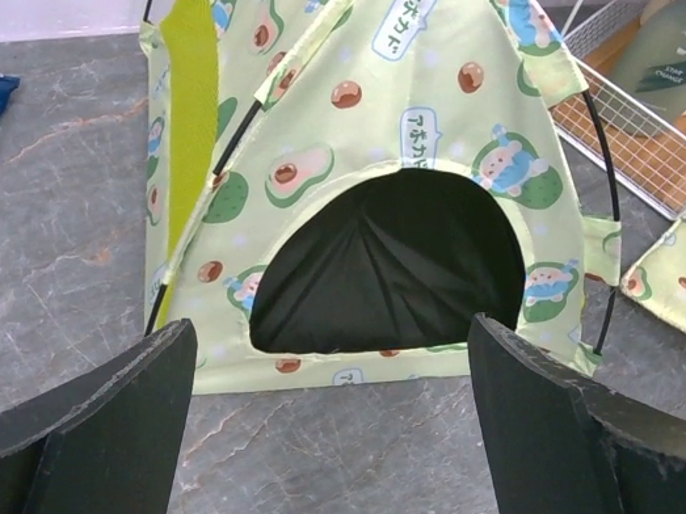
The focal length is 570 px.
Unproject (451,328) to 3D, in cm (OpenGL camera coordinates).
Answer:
(9.0, -6.0, -47.2)

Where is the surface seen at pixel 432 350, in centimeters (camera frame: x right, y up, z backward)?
(6.7, -7.1, -42.8)

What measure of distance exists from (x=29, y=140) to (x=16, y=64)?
0.327 feet

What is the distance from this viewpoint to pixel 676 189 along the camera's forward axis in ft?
1.91

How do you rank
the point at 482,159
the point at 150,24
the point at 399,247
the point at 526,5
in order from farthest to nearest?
1. the point at 150,24
2. the point at 399,247
3. the point at 482,159
4. the point at 526,5

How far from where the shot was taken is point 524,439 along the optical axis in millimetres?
107

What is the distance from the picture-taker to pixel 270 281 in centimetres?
45.2

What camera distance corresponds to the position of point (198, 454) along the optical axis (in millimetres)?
402

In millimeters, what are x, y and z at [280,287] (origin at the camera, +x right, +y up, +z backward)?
(-50, -25, -455)

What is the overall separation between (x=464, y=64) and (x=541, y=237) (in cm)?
12.7

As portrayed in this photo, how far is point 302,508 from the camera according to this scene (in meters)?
0.39

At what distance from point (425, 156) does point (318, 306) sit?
17.0cm

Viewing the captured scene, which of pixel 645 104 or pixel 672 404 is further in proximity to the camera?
pixel 645 104

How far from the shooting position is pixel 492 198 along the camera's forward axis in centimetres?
37.7

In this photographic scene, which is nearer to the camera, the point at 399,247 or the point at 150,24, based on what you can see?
the point at 399,247

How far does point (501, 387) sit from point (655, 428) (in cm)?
4.3

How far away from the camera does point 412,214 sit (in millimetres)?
485

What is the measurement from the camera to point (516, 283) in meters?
0.42

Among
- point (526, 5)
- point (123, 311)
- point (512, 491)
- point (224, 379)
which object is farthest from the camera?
point (123, 311)

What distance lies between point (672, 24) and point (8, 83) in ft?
2.00

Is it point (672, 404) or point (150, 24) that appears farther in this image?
point (150, 24)

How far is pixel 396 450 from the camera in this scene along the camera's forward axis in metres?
0.42
